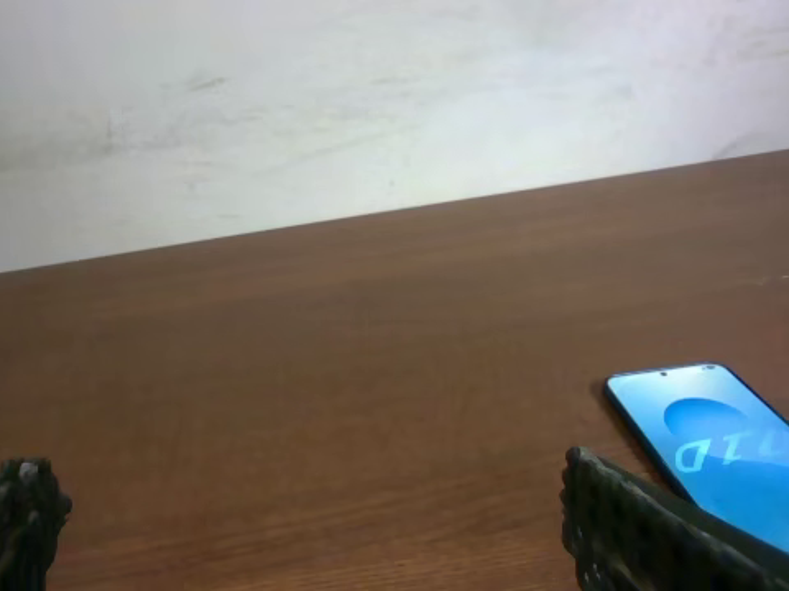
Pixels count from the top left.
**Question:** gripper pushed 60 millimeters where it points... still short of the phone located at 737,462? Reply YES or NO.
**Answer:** YES

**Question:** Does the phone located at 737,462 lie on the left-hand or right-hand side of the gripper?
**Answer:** right

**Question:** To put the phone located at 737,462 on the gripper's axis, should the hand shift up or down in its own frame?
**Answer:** down

